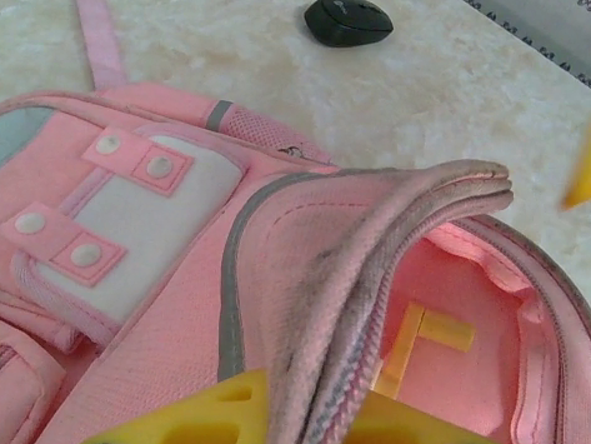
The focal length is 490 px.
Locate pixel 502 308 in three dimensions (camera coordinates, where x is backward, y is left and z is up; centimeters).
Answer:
(-19.2, -8.0, -3.3)

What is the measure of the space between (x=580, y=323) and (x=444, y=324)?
0.05 meters

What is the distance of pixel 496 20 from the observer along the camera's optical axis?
0.67 meters

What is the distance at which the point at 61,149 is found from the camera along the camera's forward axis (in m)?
0.26

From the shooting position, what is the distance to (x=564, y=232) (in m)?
0.44

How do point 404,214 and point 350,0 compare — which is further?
point 350,0

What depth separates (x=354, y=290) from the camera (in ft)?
0.23

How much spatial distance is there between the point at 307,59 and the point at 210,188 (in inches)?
10.68

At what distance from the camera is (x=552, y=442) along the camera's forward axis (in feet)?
0.53

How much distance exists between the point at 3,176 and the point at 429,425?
0.25 meters

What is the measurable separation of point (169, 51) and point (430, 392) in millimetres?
377

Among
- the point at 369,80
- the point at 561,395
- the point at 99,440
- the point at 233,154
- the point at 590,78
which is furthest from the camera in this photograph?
the point at 590,78

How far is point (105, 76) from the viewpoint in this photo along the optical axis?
40.8 centimetres

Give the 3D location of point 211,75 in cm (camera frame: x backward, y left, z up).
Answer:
(-43.8, 7.5, 13.1)

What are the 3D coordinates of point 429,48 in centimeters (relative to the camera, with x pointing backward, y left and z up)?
(-54.0, -14.7, 19.1)

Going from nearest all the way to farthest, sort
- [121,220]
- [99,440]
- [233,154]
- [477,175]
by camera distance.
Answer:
[99,440], [477,175], [121,220], [233,154]

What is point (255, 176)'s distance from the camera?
27.0cm

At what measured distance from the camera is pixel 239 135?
30.1cm

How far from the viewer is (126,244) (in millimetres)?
235

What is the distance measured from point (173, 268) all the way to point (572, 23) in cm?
61.9

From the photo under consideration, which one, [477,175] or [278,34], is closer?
[477,175]

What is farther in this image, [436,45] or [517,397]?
[436,45]
